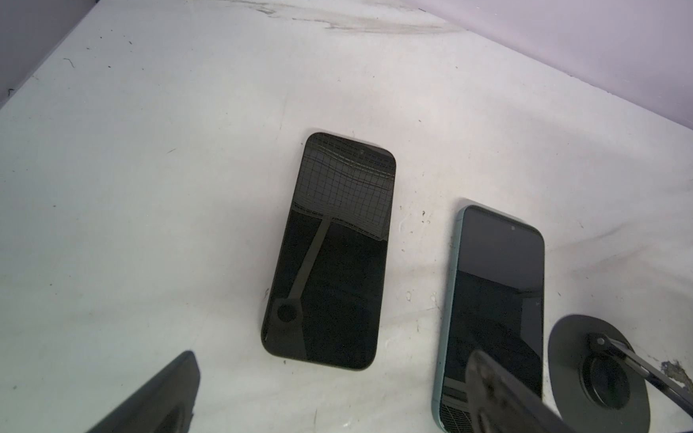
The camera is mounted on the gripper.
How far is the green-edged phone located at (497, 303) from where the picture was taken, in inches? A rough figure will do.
about 8 inches
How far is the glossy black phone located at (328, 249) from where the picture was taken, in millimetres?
about 184 millimetres
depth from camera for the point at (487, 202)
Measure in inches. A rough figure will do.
about 9 inches
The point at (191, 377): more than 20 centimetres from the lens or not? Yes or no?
no
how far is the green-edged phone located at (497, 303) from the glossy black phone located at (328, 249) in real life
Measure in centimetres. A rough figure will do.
about 13 centimetres
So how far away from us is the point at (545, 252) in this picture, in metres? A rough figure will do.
about 0.23 metres
